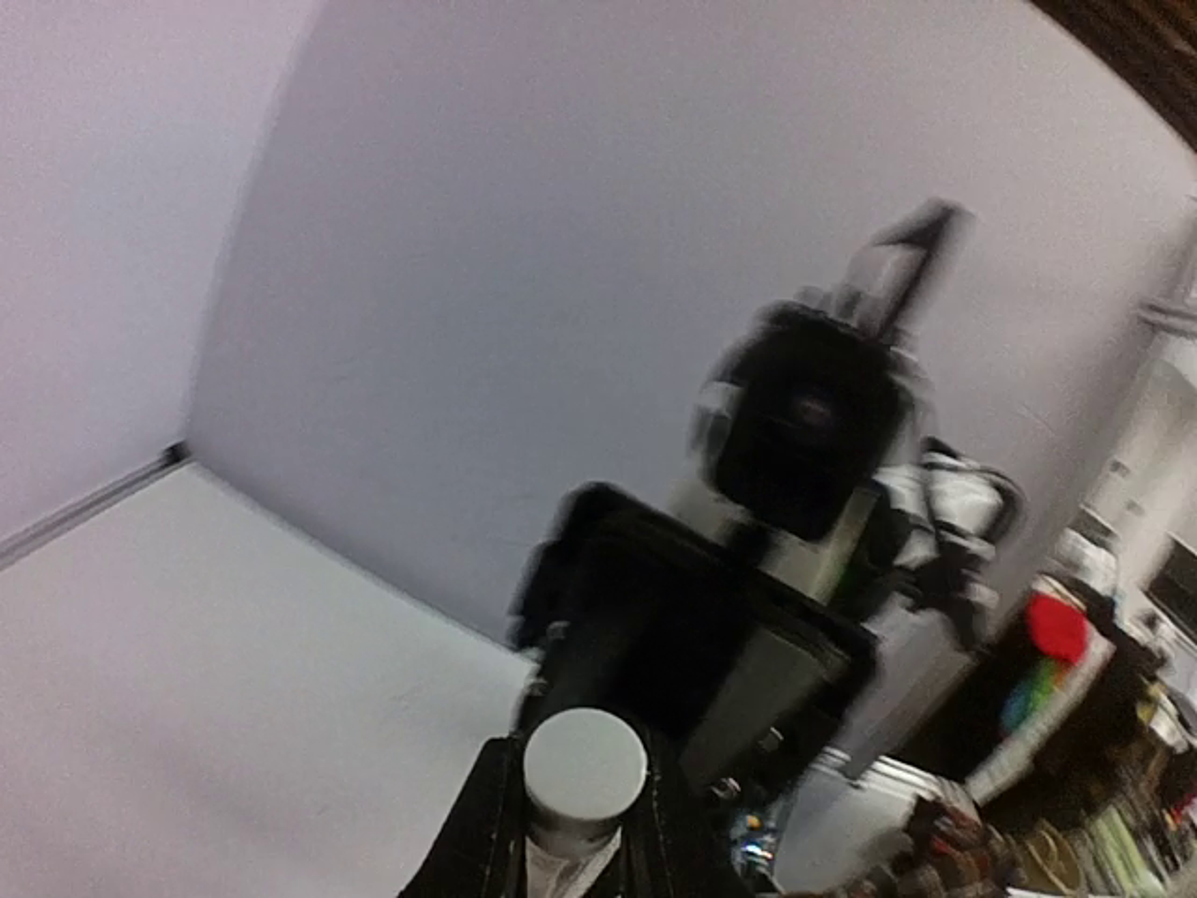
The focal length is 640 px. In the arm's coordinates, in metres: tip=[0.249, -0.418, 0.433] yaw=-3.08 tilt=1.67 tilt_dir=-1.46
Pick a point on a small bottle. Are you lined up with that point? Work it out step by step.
Small bottle: pixel (584, 756)
Spot straight below the gripper: below the picture
Error right in the picture ≈ -0.006 m
Error up in the picture ≈ -0.011 m (measured in the arm's xy plane; from this camera angle, the point appears above the landing spot)
Picture right, in the arm's axes = (cos(yaw), sin(yaw)) = (cos(-3.08), sin(-3.08)) = (-0.998, -0.062)
Picture up, in the arm's axes = (-sin(yaw), cos(yaw)) = (0.062, -0.998)
Move = error right * picture right + error up * picture up = -0.006 * (-0.998, -0.062) + (-0.011) * (0.062, -0.998) = (0.005, 0.011) m
Target = tip + move = (0.249, -0.418) + (0.005, 0.011) = (0.254, -0.407) m
Length of the move = sqrt(0.005^2 + 0.011^2) = 0.012 m
Lined up (within 0.02 m)? 0.012 < 0.02, so yes
